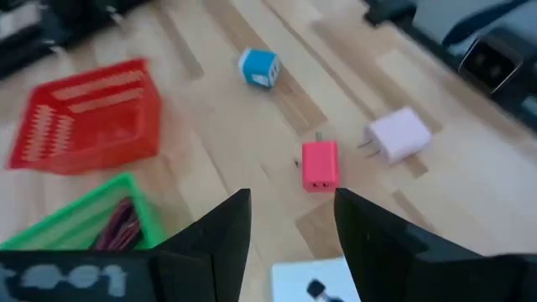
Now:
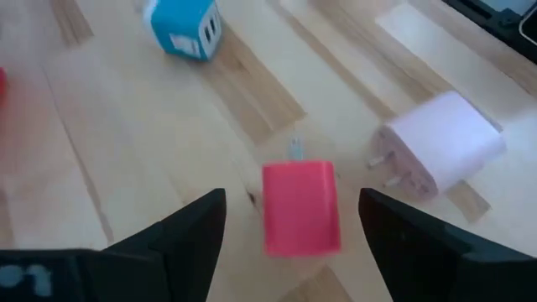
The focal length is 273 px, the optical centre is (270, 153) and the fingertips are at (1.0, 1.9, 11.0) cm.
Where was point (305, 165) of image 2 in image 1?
[323, 144]
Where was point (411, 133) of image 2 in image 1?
[379, 129]
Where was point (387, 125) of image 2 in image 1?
[369, 125]
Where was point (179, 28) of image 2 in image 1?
[257, 71]
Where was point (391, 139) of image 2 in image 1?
[371, 133]
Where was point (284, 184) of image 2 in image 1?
[312, 154]
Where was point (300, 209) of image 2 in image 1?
[319, 164]
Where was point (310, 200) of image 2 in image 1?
[325, 163]
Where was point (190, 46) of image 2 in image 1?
[262, 80]
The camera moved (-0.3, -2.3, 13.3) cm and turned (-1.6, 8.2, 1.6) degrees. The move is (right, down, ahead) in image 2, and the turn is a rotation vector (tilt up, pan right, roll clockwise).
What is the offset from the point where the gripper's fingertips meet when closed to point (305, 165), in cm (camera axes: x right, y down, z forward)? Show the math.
In image 1: (323, 144)
Lens distortion: small, but the shift is too small to rely on once the turn is undone
Depth ≈ 11.7 cm
Right of the camera = (x - centre x) * depth / focal length = (305 - 270) * 11.7 / 273 = 1.5 cm
Down from the camera = (y - centre y) * depth / focal length = (165 - 153) * 11.7 / 273 = 0.5 cm
From the fingertips = (right, down, depth) - fingertips = (1.5, 0.5, 11.7) - (1.0, 1.9, 11.0) = (0.5, -1.4, 0.7) cm
Between the fingers? maybe
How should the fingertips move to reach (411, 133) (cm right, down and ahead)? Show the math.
In image 1: (379, 129)
Lens distortion: small
With the camera's turn undone = (379, 129) rotated by (1.6, -8.2, -1.6) degrees = (335, 120)
Parallax in x = 335 - 411 = -76 px
Pixels from centre = 335 - 270 = 65 px
Depth = (focal length * move right - pixels from centre * move ahead) / parallax = (273 * (-0.3) - 65 * 13.3) / (-76) = (-81.9 - 864.5) / (-76) = -946.4 / (-76) = 12.5 cm
Right of the camera = (x - centre x) * depth / focal length = (411 - 270) * 12.5 / 273 = 6.5 cm
Down from the camera = (y - centre y) * depth / focal length = (133 - 153) * 12.5 / 273 = -0.9 cm
From the fingertips = (right, down, depth) - fingertips = (6.5, -0.9, 12.5) - (1.0, 1.9, 11.0) = (5.5, -2.8, 1.5) cm
Between the fingers? no
